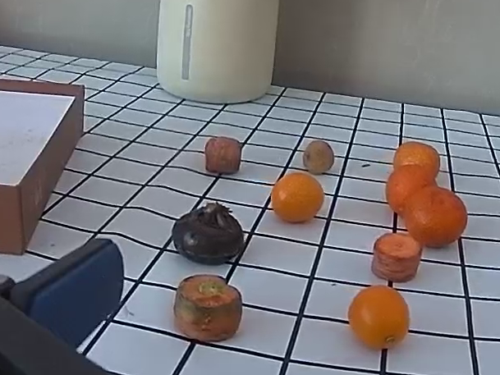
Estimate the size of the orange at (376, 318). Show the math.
Actual span ≈ 3.0 cm
Edges: (357, 338), (400, 295)
Apparent span = √((400 - 357)² + (338 - 295)²) = 61 px
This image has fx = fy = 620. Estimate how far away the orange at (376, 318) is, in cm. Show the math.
Distance from the camera = focal length × actual span / apparent span = 620 × 3.0 / 61 = 30.5 cm
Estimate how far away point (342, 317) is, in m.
0.322
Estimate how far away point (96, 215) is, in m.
0.396
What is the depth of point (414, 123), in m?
0.662
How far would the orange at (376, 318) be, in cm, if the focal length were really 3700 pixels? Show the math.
Distance from the camera = focal length × actual span / apparent span = 3700 × 3.0 / 61 = 182.0 cm
